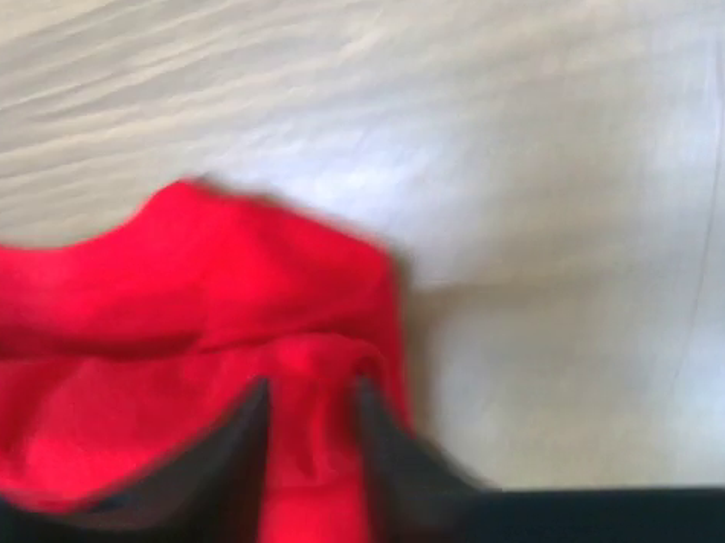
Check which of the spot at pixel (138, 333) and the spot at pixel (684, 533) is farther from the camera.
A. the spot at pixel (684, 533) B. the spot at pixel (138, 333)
B. the spot at pixel (138, 333)
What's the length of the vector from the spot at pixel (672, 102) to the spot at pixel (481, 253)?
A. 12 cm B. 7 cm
B. 7 cm
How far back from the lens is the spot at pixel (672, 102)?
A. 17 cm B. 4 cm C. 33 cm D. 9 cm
A. 17 cm
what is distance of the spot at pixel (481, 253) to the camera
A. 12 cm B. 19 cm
B. 19 cm
